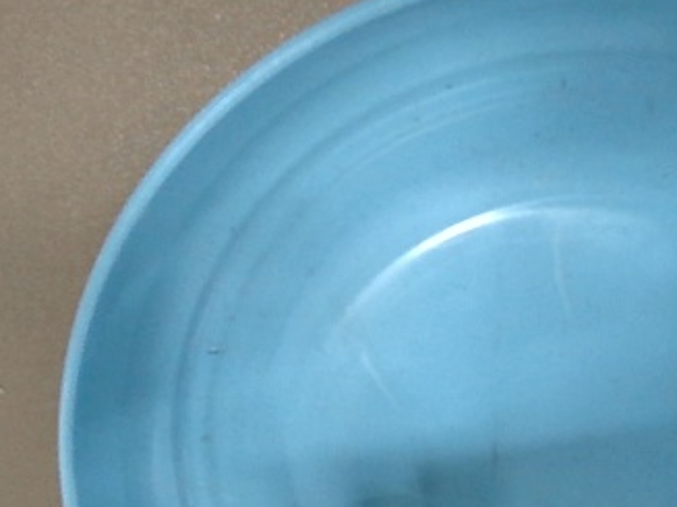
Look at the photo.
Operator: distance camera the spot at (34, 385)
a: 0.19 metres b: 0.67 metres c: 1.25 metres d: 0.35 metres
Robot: a
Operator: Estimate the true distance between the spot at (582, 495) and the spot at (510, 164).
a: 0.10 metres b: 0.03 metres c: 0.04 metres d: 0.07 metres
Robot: d
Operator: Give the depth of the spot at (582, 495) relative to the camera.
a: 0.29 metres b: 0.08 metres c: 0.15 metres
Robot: c
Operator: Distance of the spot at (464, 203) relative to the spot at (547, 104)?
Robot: 0.02 metres
